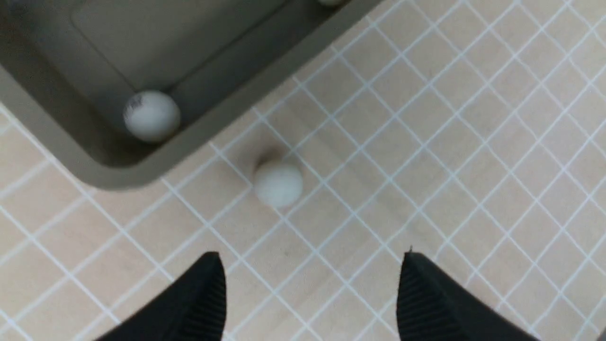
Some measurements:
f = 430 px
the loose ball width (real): 3.8 centimetres
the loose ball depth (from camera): 32.3 centimetres
